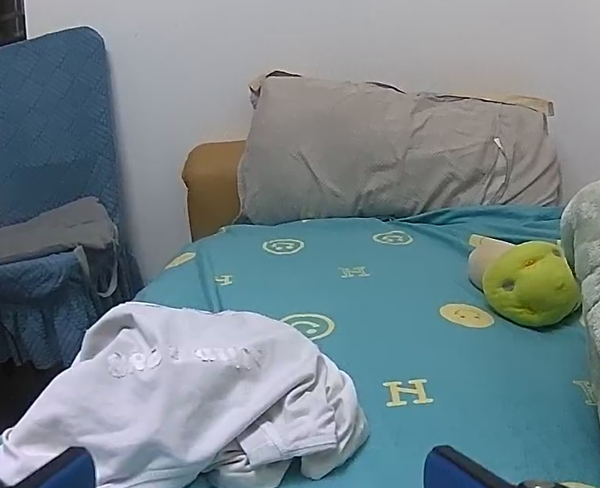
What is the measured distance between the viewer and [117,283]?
117.7 cm

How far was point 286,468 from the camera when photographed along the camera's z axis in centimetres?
39.5

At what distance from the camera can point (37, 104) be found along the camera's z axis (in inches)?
52.60

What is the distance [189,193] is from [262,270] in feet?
1.48

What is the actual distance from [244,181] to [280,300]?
502 millimetres

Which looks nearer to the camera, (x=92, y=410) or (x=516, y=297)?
(x=92, y=410)

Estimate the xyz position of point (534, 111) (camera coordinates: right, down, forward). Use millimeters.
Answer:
(517, -303, 1193)

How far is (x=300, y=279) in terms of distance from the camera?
0.85m

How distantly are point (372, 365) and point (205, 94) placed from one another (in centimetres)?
97.1

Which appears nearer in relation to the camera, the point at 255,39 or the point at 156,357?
the point at 156,357

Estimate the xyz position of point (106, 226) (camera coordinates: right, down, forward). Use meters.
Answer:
(-0.425, -0.044, 1.232)

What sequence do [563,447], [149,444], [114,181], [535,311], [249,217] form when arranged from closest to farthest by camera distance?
[149,444]
[563,447]
[535,311]
[249,217]
[114,181]

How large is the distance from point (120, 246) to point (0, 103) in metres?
0.54

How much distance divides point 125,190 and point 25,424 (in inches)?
43.85

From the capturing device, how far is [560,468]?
15.18 inches

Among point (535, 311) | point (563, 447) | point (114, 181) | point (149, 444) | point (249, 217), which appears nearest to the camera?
point (149, 444)

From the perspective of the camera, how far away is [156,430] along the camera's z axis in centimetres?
36.4

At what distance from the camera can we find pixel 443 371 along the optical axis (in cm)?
54.9

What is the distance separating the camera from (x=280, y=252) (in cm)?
99.4

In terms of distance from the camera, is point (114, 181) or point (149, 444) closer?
point (149, 444)

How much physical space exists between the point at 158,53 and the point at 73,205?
1.395 feet

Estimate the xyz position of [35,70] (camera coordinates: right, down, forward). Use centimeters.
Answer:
(-65.9, -46.0, 132.5)

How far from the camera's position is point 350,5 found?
1.29 m
